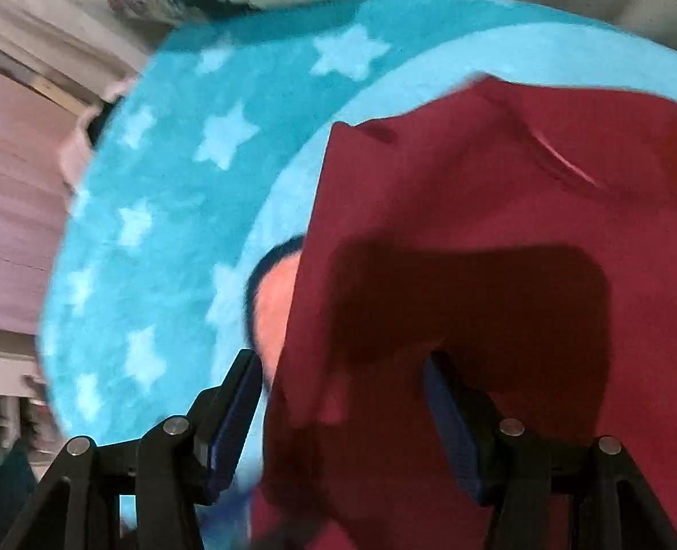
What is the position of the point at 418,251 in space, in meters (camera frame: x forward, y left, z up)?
(0.137, -0.032, 0.009)

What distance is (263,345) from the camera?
0.586 ft

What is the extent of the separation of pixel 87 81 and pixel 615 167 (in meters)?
1.309

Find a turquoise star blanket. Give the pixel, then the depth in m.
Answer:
(165, 191), 0.242 m

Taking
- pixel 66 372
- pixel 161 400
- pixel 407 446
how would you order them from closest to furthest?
pixel 407 446 → pixel 161 400 → pixel 66 372

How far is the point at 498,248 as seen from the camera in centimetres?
12.5

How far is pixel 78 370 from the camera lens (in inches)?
10.51

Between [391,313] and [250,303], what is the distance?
3.34 inches

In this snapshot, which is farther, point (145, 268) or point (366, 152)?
point (145, 268)

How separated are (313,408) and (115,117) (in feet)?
1.258

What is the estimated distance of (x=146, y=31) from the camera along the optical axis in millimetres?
343

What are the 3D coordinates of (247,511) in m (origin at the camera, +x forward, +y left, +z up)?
(0.161, 0.051, -0.134)

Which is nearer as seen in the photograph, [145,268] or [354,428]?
[354,428]

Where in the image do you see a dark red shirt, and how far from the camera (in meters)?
[549,271], 0.115 meters

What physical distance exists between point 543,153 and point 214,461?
0.152 metres

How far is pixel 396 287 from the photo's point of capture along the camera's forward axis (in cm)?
13.8

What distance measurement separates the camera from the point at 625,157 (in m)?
0.102

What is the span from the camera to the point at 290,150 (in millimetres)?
195

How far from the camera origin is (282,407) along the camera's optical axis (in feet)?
0.490
